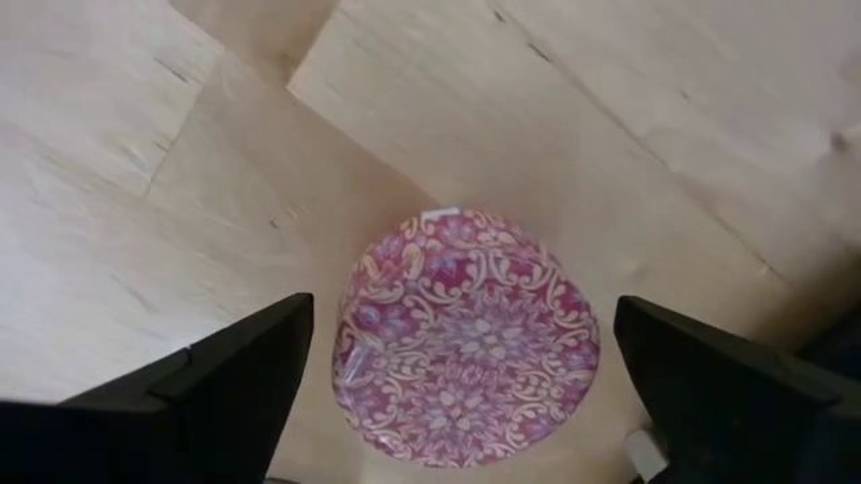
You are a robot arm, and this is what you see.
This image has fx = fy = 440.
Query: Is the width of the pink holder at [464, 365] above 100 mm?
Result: No
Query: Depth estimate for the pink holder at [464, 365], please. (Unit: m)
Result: 0.100
